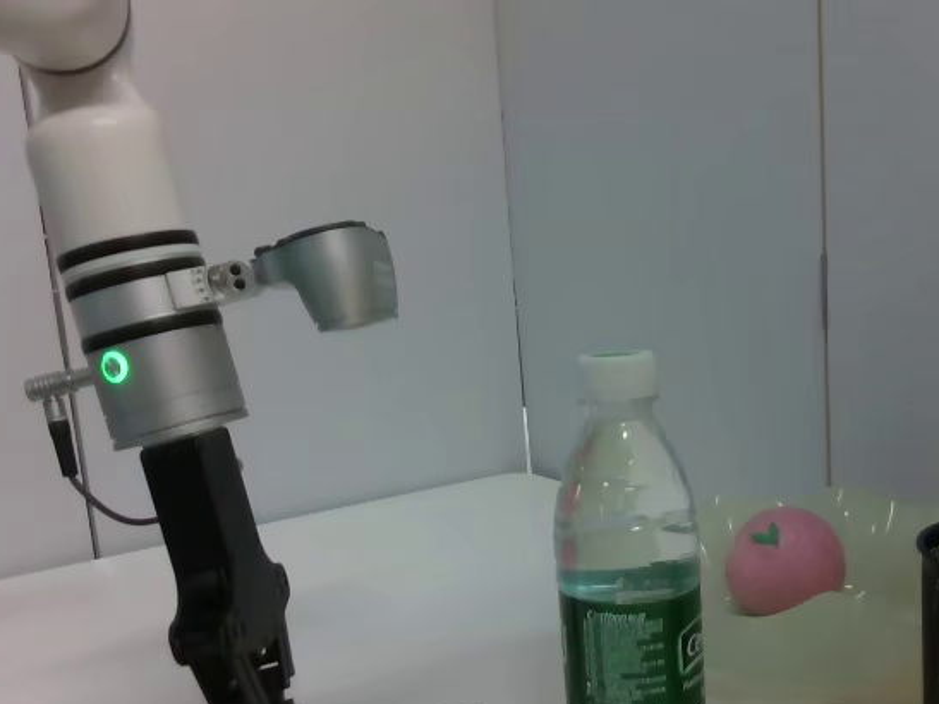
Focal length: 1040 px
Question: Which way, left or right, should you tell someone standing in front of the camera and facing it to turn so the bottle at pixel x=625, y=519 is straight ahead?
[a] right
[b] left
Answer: b

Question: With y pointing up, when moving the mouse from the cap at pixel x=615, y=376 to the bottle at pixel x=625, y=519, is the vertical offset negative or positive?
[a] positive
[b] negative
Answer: b

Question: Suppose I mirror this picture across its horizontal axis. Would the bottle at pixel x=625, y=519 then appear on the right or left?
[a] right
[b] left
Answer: a

